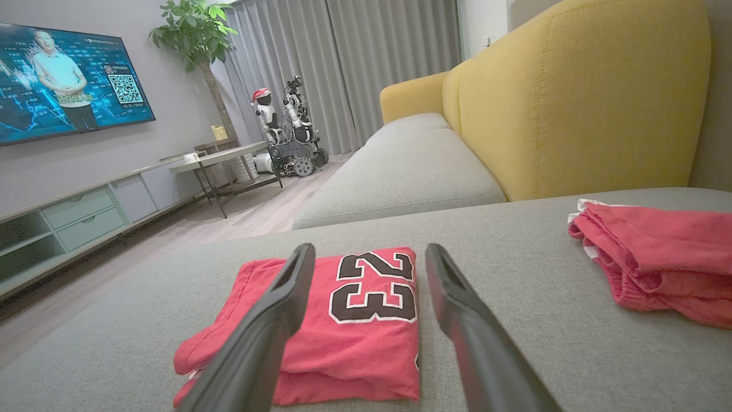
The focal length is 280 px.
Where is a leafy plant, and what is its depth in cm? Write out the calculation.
Pixel: (194, 32)
Opposite edges: (148, 36), (226, 36)
Apparent span = 226 − 148 = 78 px
Actual span ≈ 72.1 cm
Depth = focal length × actual span / apparent span = 280 × 72.1 / 78 = 258.8 cm
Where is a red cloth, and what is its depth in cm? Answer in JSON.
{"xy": [664, 249], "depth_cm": 19.7}
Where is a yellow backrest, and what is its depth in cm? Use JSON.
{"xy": [575, 110], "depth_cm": 49.2}
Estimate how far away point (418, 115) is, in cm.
255.2
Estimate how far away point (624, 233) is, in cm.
22.7
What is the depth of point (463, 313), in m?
0.079
